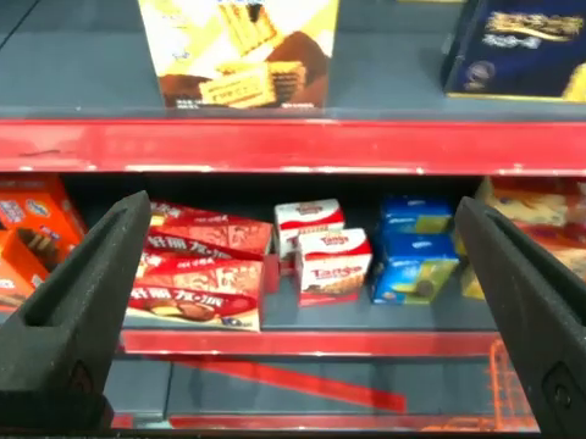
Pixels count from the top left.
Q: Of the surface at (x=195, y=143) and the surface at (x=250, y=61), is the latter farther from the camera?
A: No
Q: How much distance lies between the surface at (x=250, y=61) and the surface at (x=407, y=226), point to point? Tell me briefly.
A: Estimated: 0.414 m.
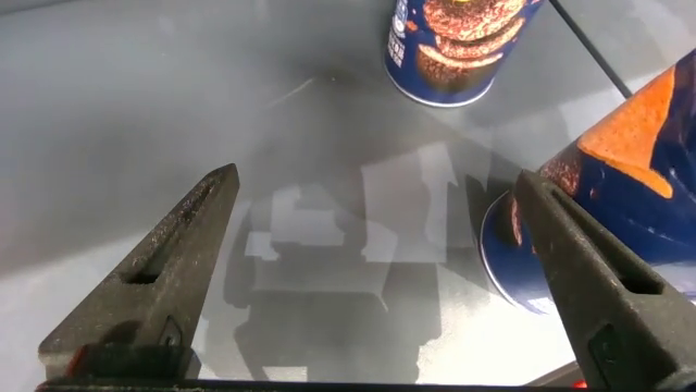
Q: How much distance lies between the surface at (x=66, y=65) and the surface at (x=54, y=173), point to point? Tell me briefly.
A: Estimated: 0.067 m.
